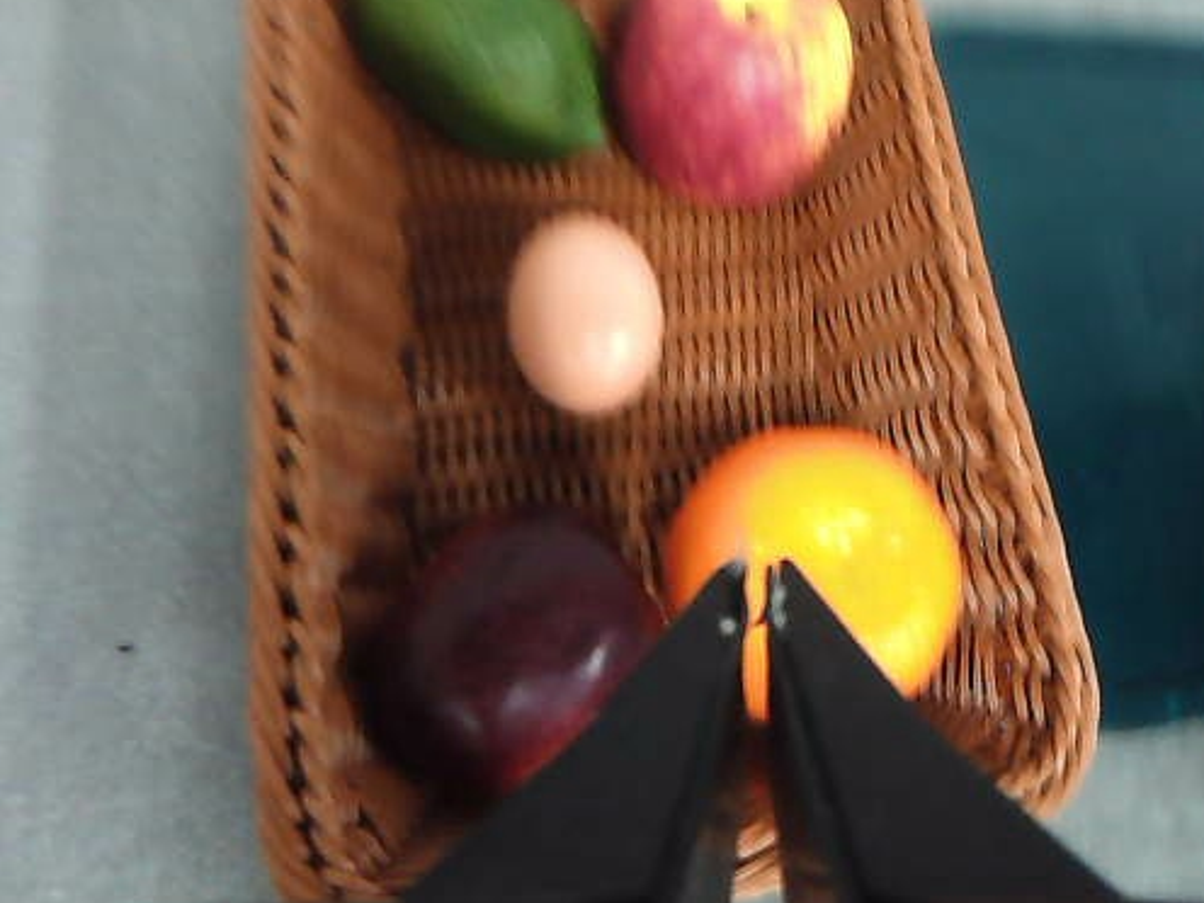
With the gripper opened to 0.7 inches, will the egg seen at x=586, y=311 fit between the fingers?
No.
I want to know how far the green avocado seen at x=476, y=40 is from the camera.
Roughly 12.0 inches.
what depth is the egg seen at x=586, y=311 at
Roughly 11.7 inches.
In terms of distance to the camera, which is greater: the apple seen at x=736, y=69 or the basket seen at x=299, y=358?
The apple.
